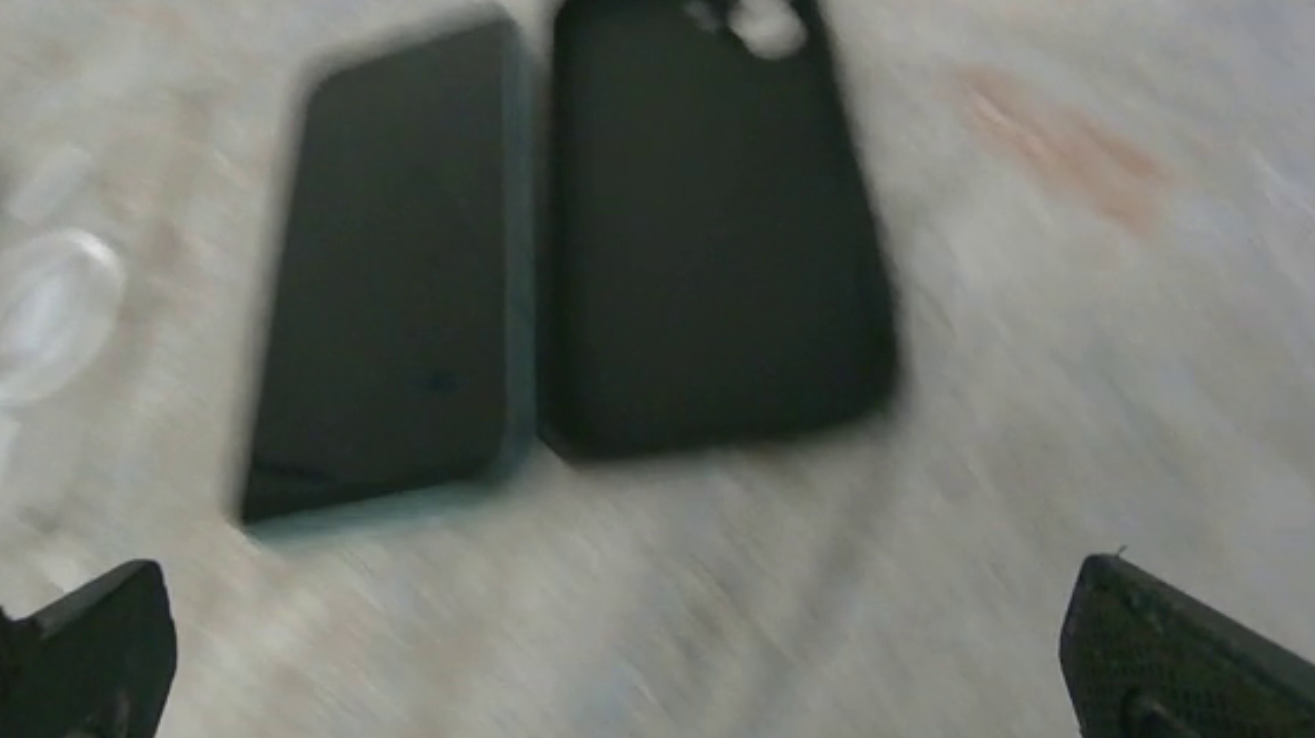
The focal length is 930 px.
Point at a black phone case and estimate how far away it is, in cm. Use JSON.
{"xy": [719, 305], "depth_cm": 19.4}
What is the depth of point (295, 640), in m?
0.185
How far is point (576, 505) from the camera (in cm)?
18.3
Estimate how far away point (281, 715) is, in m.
0.177
